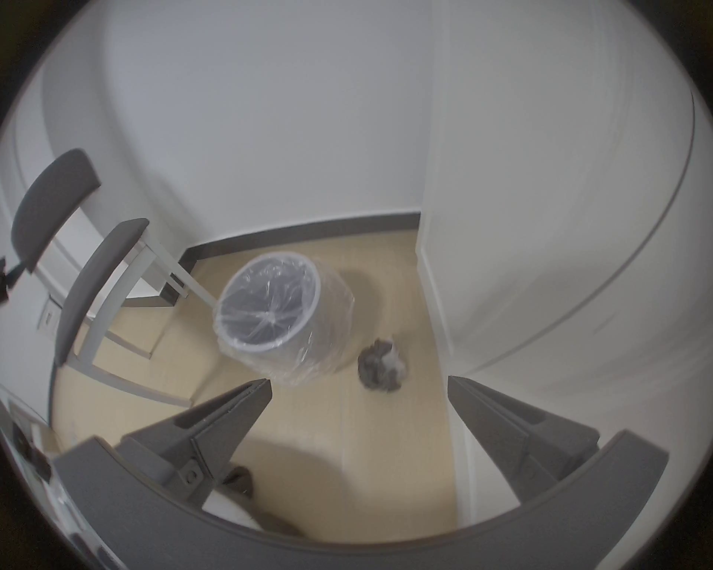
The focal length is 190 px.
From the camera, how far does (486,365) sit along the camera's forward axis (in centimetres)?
22.1

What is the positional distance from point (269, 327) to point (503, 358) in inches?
16.34

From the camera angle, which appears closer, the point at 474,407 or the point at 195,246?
the point at 474,407

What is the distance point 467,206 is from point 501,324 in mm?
165

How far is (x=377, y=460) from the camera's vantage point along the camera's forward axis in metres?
0.351

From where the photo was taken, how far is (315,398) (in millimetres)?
451

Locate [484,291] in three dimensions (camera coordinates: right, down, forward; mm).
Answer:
(166, 8, 222)

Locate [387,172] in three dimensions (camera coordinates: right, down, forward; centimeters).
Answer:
(10.1, -37.2, 57.2)

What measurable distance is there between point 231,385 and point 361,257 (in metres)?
0.612

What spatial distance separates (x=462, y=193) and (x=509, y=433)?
29.2 cm

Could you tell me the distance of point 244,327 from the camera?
36.7 centimetres

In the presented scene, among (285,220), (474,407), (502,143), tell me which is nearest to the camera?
(474,407)

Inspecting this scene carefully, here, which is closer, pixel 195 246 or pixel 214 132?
pixel 214 132

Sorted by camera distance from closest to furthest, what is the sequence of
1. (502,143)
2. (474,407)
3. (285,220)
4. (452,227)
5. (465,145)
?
(474,407)
(502,143)
(465,145)
(452,227)
(285,220)

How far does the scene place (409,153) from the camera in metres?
0.516

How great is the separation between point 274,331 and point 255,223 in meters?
0.537

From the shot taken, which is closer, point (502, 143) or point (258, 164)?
point (502, 143)

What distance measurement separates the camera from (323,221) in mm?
725

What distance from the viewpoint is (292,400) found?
45.0 centimetres

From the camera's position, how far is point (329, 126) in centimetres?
45.0

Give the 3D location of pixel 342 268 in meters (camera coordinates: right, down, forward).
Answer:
(-0.053, -0.064, 0.690)

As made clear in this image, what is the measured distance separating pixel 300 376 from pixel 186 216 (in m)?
0.846

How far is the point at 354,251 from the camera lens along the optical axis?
731 millimetres
